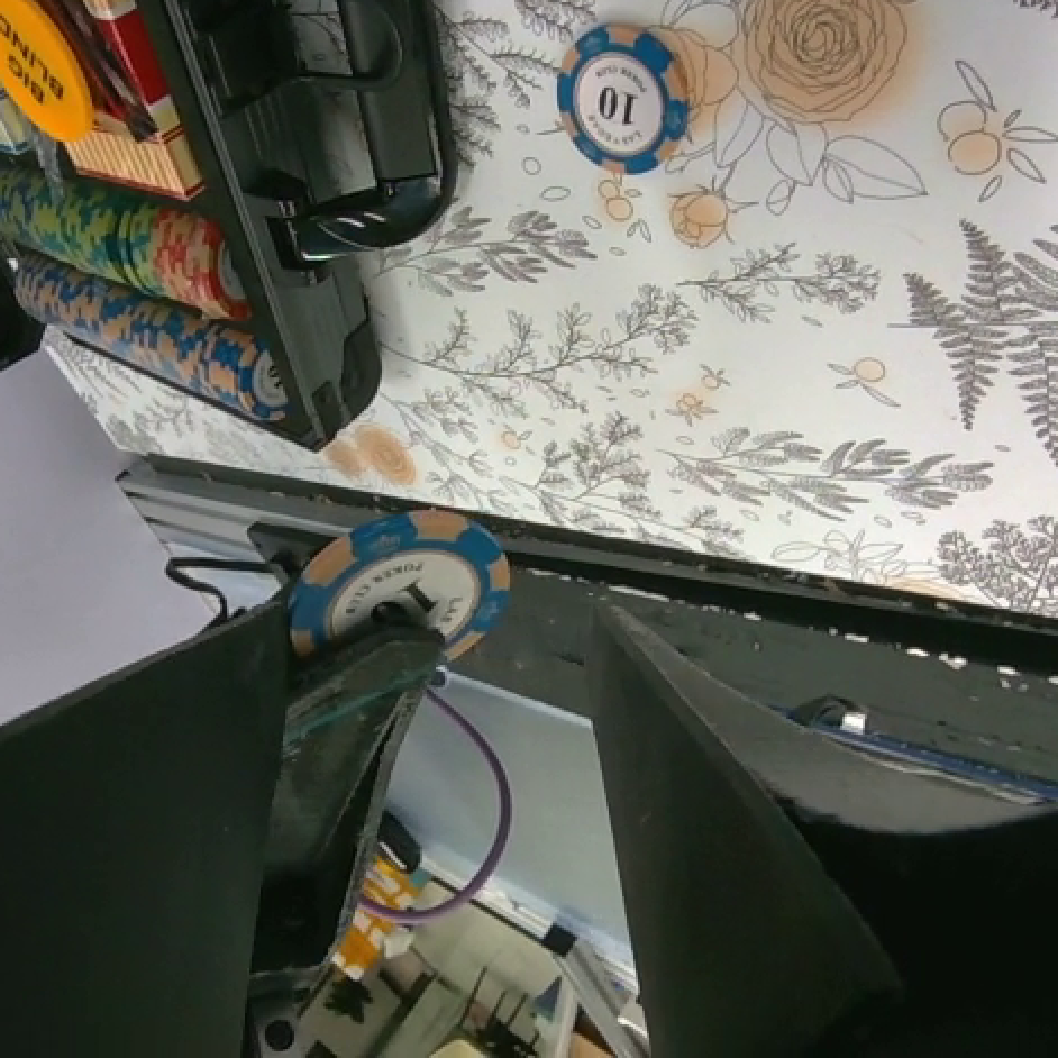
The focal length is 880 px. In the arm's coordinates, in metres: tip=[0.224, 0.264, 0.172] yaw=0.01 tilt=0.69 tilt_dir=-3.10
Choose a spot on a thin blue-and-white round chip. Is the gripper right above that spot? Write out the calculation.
Thin blue-and-white round chip: pixel (425, 562)
Where the gripper would land: (473, 587)
Error right in the picture ≈ -0.006 m
Error up in the picture ≈ 0.007 m
Picture right, in the arm's axes = (cos(yaw), sin(yaw)) = (cos(0.01), sin(0.01)) = (1.000, 0.010)
Picture up, in the arm's axes = (-sin(yaw), cos(yaw)) = (-0.010, 1.000)
Move = error right × picture right + error up × picture up = -0.006 × (1.000, 0.010) + 0.007 × (-0.010, 1.000) = (-0.006, 0.007) m
Target = tip + move = (0.224, 0.264) + (-0.006, 0.007) = (0.218, 0.271) m
Distance to move = √((-0.006)² + 0.007²) = 0.009 m
Lined up (within 0.02 m)? 0.009 < 0.02, so yes
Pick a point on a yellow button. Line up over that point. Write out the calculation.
Yellow button: pixel (28, 48)
Where the gripper would land: (473, 587)
Error right in the picture ≈ -0.225 m
Error up in the picture ≈ 0.007 m
Picture right, in the arm's axes = (cos(yaw), sin(yaw)) = (cos(0.01), sin(0.01)) = (1.000, 0.010)
Picture up, in the arm's axes = (-sin(yaw), cos(yaw)) = (-0.010, 1.000)
Move = error right × picture right + error up × picture up = -0.225 × (1.000, 0.010) + 0.007 × (-0.010, 1.000) = (-0.225, 0.005) m
Target = tip + move = (0.224, 0.264) + (-0.225, 0.005) = (-0.001, 0.269) m
Distance to move = √((-0.225)² + 0.005²) = 0.225 m
Already lined up (within 0.02 m)? 0.225 ≥ 0.02, so no
